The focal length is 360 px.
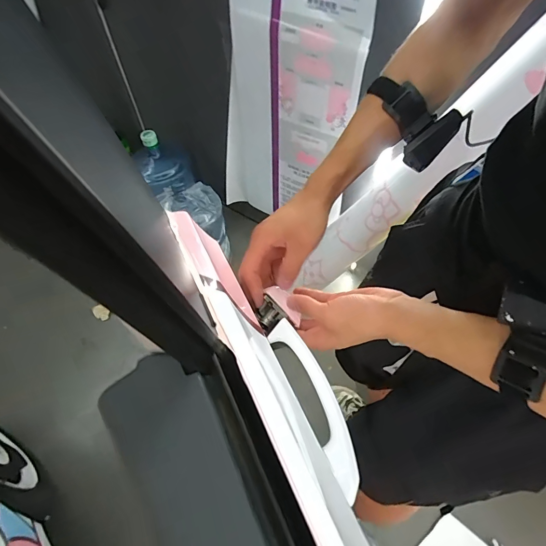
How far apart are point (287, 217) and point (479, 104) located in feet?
1.48

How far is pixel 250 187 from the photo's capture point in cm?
159.2

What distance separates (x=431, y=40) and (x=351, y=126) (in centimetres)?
11.0

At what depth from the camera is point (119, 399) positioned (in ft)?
0.84

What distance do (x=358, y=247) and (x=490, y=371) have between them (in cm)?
74.0

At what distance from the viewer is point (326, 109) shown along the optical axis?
1024 mm

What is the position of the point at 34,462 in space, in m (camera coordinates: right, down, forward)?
(-0.748, 0.595, 1.131)

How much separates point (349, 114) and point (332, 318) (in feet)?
2.74

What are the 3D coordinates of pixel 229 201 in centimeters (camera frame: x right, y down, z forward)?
(-19.3, -31.4, 159.2)

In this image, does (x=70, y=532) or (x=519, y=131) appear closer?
(x=519, y=131)

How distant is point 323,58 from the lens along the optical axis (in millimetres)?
943

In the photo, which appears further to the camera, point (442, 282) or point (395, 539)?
point (395, 539)

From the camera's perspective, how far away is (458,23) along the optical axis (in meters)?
0.35

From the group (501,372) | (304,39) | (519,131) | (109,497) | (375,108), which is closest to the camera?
(501,372)

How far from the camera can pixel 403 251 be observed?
48.4 cm

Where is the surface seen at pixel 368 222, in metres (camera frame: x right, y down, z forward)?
(0.243, -0.128, 0.917)

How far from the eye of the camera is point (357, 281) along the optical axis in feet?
5.28

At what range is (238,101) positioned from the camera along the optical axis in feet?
4.40

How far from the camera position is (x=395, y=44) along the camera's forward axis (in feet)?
3.08

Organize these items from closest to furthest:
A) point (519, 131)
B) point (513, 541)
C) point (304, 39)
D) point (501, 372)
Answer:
point (501, 372), point (519, 131), point (304, 39), point (513, 541)

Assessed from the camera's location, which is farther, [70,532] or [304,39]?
[70,532]

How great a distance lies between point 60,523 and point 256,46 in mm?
1649

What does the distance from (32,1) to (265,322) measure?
1.47m
